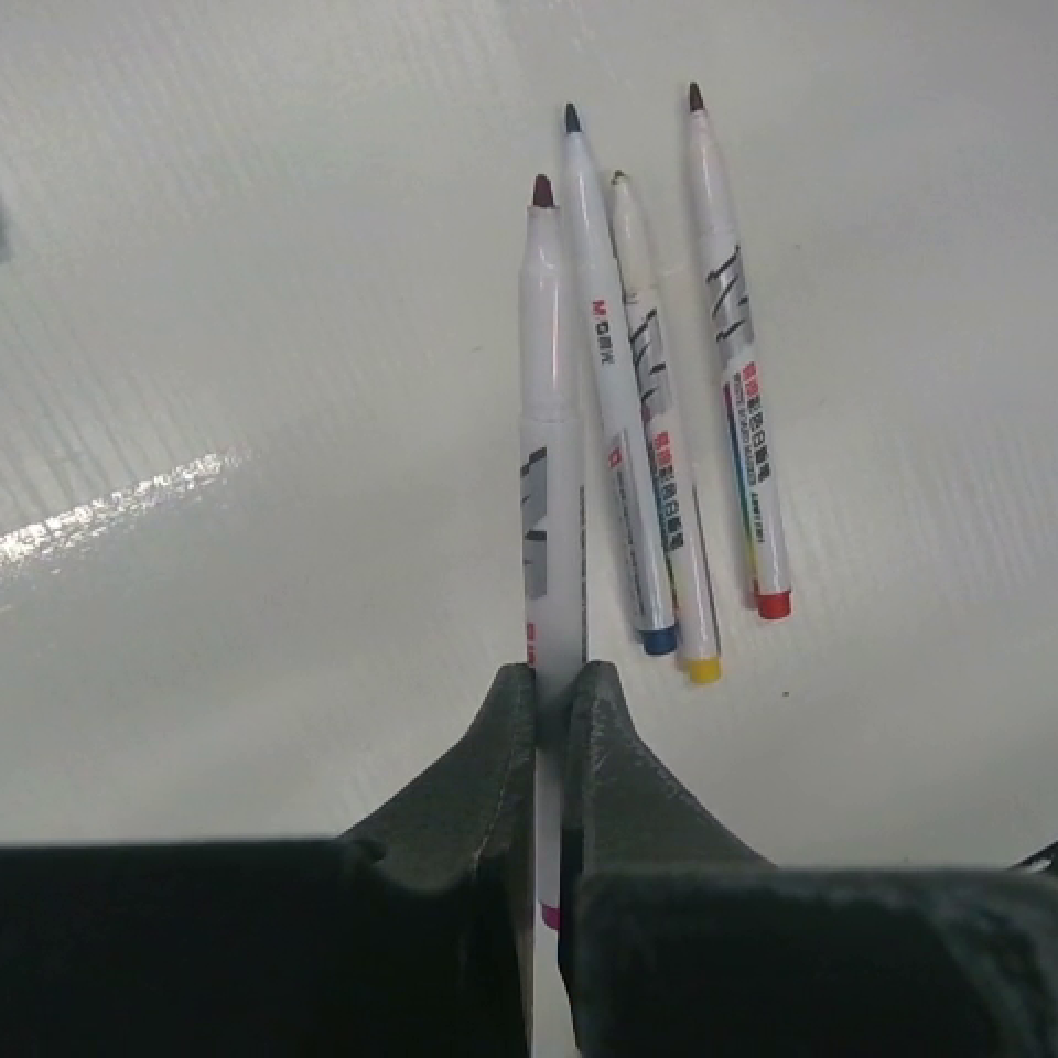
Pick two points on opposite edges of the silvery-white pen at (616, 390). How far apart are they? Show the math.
Actual size ~ 13.4 cm
Opposite edges: (569, 104), (659, 652)
Size in the image = sqrt((659 - 569)**2 + (652 - 104)**2) = 555 px
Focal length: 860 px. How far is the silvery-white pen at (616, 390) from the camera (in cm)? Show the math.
Depth = focal length * actual size / size in the image = 860 * 13.4 / 555 = 20.8 cm
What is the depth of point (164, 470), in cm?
19.2
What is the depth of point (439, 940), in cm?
4.5
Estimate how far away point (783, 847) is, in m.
0.251
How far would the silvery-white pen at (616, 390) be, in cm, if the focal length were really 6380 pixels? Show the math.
Depth = focal length * actual size / size in the image = 6380 * 13.4 / 555 = 154.0 cm
